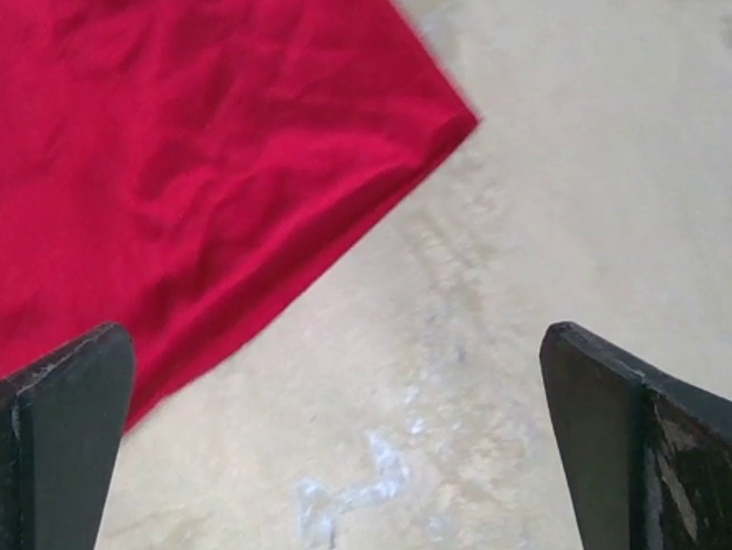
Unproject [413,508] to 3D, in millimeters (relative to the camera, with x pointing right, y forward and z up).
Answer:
(22, 332, -107)

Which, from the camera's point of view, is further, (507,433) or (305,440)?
(507,433)

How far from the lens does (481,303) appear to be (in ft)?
1.172

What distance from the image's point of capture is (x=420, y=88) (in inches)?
13.91

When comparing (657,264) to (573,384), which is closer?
(573,384)

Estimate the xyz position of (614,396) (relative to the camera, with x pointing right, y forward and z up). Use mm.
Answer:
(39, 114, -19)

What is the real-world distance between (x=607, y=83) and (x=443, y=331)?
0.179 m

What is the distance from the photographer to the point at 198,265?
301mm

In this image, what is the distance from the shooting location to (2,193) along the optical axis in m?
0.273

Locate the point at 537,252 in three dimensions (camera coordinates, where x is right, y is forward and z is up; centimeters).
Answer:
(8.9, 37.4, 1.2)

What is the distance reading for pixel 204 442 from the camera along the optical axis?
297 mm

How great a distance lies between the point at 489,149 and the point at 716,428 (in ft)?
0.959

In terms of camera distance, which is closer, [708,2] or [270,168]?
[270,168]

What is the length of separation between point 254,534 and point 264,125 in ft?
0.581

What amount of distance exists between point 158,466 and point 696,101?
367mm

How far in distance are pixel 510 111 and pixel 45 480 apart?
32.1 cm

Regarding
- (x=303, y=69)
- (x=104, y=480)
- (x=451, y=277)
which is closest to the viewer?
(x=104, y=480)

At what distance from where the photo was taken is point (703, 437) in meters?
0.088

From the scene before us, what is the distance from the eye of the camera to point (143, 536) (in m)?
0.284

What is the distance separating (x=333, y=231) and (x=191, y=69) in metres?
0.094

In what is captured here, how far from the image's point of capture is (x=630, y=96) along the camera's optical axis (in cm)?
41.2

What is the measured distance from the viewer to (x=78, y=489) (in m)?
0.117

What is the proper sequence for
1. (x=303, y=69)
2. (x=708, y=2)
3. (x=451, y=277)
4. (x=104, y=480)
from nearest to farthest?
(x=104, y=480)
(x=303, y=69)
(x=451, y=277)
(x=708, y=2)
